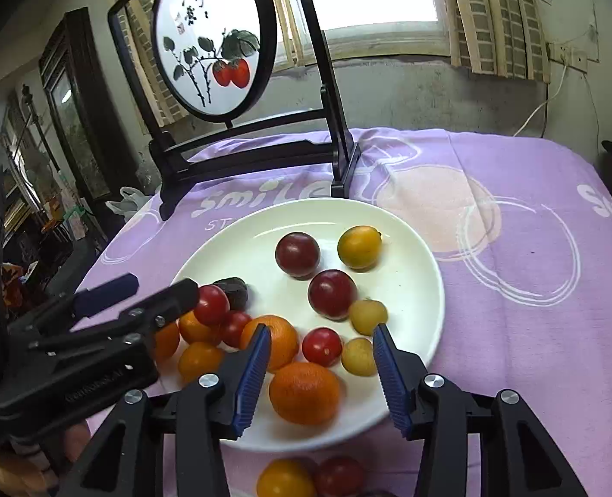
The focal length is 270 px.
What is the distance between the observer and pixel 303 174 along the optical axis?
0.40 meters

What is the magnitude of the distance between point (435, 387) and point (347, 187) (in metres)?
0.30

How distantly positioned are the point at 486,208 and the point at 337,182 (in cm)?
18.8

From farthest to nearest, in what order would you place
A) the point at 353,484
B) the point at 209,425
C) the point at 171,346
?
the point at 171,346 > the point at 353,484 > the point at 209,425

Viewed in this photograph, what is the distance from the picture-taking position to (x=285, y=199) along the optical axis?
0.36 meters

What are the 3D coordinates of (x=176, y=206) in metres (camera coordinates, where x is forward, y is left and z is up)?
(0.484, 0.261, 0.087)

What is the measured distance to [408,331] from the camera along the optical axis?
7.03 inches

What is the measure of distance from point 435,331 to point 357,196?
0.22 m

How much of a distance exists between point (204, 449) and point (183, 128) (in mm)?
1392

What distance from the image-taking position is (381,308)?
0.596 ft

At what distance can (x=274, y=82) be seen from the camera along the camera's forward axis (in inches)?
34.57

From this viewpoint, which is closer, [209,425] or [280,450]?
[209,425]

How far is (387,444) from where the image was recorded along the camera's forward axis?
13.3 cm

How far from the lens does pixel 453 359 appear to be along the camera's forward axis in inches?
6.34

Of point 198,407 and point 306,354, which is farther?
point 306,354

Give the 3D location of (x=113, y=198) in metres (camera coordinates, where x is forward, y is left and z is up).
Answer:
(1.240, 1.131, 0.307)

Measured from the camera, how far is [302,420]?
0.444 feet
